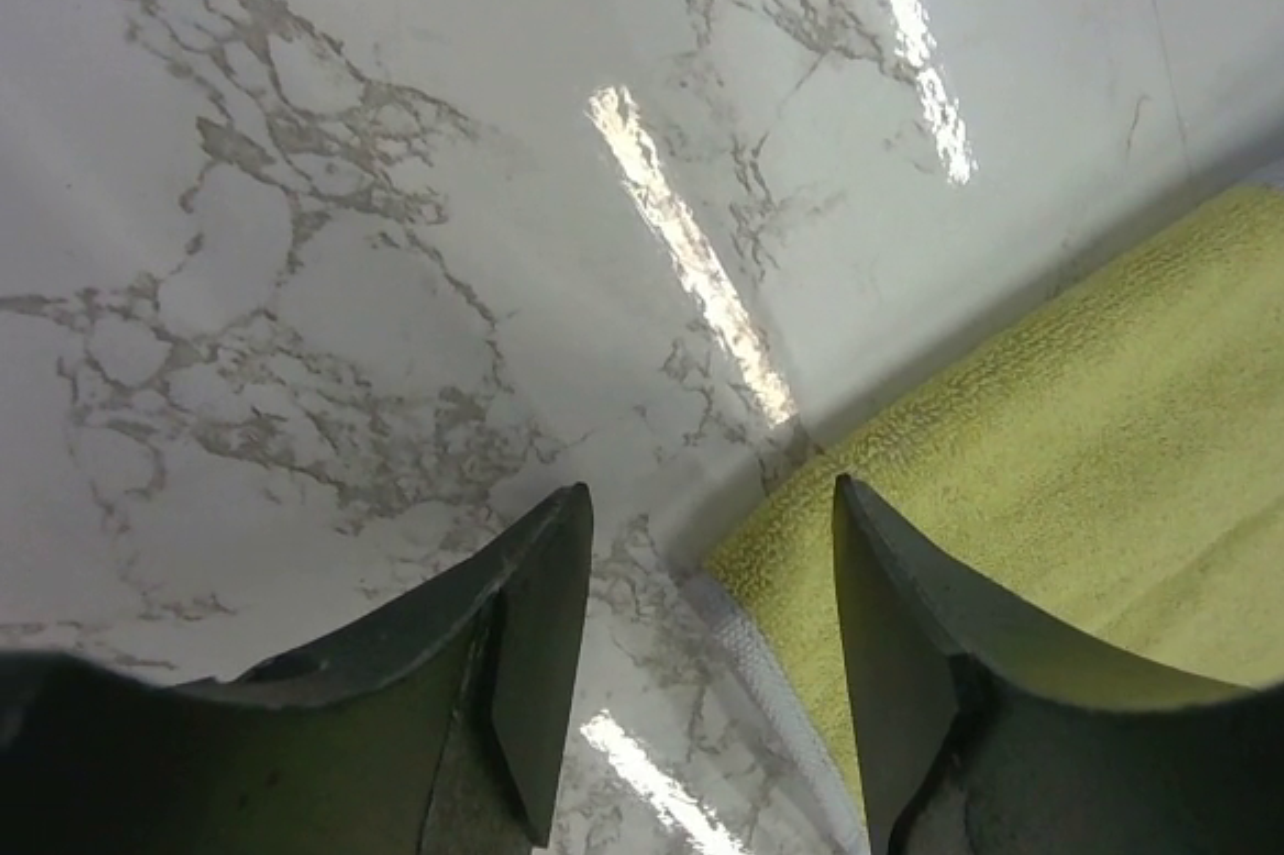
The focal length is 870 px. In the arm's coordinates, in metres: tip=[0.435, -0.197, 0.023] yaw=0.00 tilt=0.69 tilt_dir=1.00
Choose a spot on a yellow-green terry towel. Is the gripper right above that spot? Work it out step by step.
Yellow-green terry towel: pixel (1170, 456)
Where the gripper would land: (681, 470)
Error right in the picture ≈ 0.122 m
Error up in the picture ≈ -0.015 m
Picture right, in the arm's axes = (cos(yaw), sin(yaw)) = (cos(0.00), sin(0.00)) = (1.000, 0.000)
Picture up, in the arm's axes = (-sin(yaw), cos(yaw)) = (0.000, 1.000)
Move = error right × picture right + error up × picture up = 0.122 × (1.000, 0.000) + (-0.015) × (0.000, 1.000) = (0.122, -0.015) m
New position = tip + move = (0.435, -0.197) + (0.122, -0.015) = (0.557, -0.212) m
Length of the move = √(0.122² + (-0.015)²) = 0.123 m
Lined up (within 0.02 m)? 0.123 ≥ 0.02, so no
